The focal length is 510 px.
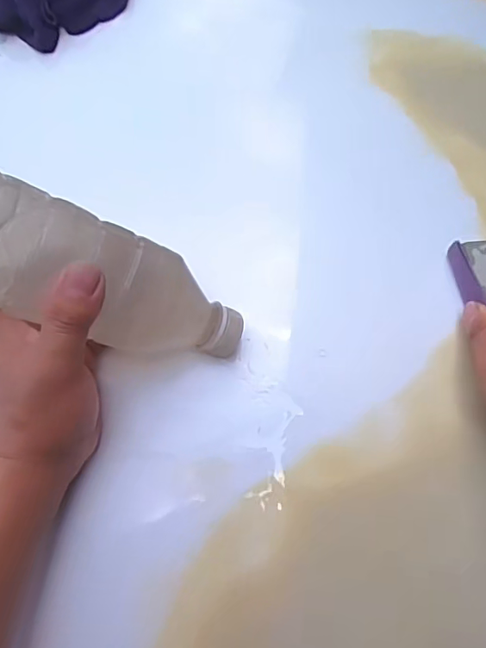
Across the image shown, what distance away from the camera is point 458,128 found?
0.437m

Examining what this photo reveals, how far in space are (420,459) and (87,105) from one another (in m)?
0.425

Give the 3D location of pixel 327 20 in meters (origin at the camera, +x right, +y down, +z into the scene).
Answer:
(0.091, -0.327, 0.526)

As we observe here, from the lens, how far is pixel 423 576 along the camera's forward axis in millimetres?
305

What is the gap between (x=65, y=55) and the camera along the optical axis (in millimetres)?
459

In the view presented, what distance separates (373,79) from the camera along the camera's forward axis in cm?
44.2

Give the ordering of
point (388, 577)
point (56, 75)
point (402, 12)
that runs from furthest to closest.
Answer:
point (402, 12) > point (56, 75) > point (388, 577)

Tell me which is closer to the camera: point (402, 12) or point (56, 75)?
point (56, 75)

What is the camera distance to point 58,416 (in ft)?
0.898

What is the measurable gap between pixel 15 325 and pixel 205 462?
138 mm

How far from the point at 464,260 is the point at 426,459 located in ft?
0.478

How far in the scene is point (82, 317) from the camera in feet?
0.864

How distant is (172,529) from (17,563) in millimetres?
85

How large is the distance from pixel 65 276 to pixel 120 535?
0.512 ft

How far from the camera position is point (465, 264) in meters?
0.358

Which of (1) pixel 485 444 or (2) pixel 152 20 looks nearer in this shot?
(1) pixel 485 444

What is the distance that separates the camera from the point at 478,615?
0.991 feet

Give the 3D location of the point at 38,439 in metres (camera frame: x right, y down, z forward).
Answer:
(-0.104, 0.059, 0.270)

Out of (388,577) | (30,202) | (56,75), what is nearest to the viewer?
(30,202)

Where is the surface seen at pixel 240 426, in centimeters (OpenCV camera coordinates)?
(-0.1, 6.7, 33.5)

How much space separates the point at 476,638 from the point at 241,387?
20.5 centimetres

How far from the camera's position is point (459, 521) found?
0.314 m
